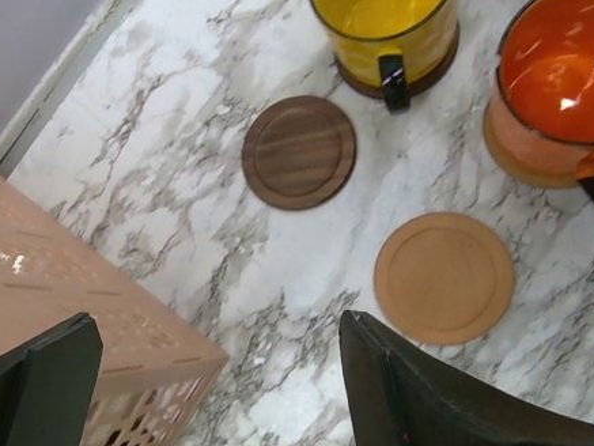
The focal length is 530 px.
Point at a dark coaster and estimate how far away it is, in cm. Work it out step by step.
Position in the image: (301, 144)
Edges: (242, 153), (355, 153)
Size in pixels = 355 - 242 = 113 px
True size: about 8.9 cm
Depth = focal length * true size / size in pixels = 530 * 8.9 / 113 = 41.7 cm
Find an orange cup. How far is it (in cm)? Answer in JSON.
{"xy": [585, 74], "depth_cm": 33.3}
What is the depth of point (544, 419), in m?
0.07
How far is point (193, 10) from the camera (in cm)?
46.3
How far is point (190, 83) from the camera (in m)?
0.46
